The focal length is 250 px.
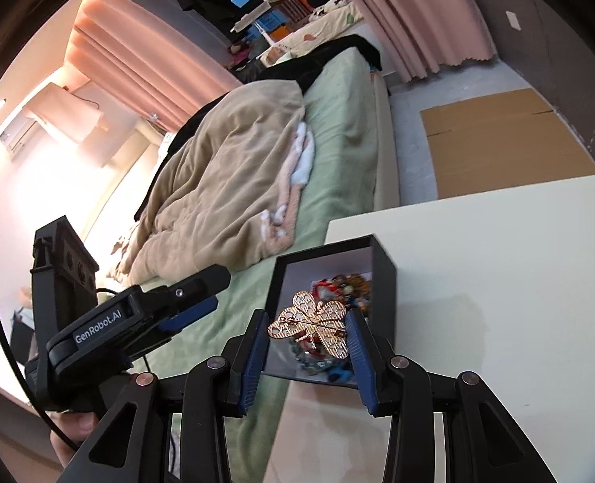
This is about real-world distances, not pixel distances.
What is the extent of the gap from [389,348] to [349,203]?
1.111 ft

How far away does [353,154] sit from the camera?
479 mm

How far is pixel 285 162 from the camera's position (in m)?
0.444

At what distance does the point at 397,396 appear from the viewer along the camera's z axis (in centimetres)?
6.2

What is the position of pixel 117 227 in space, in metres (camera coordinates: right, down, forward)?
(-1.513, -0.137, 1.657)

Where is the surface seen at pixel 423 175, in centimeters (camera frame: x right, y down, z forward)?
(46.6, -25.3, 80.9)

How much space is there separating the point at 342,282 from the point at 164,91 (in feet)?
7.163

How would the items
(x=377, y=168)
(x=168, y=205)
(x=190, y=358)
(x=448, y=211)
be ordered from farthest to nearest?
(x=168, y=205)
(x=377, y=168)
(x=190, y=358)
(x=448, y=211)

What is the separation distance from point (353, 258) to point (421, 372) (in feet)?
0.495

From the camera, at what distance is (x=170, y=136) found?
106.4 cm

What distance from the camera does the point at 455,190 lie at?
0.688 meters

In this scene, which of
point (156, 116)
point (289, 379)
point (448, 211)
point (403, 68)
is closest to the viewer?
point (289, 379)

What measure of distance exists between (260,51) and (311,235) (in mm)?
2089

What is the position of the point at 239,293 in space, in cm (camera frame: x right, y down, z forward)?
(-8.9, 7.9, 36.3)

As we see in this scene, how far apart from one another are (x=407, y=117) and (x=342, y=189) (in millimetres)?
975

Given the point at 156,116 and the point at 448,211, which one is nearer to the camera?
the point at 448,211

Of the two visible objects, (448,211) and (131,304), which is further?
(448,211)

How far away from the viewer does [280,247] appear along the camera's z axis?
34.3 centimetres

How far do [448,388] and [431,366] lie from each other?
0.377 feet

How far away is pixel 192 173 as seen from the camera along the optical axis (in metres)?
0.674

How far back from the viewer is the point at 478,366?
126mm

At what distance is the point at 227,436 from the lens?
0.227m

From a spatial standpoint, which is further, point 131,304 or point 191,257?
point 191,257
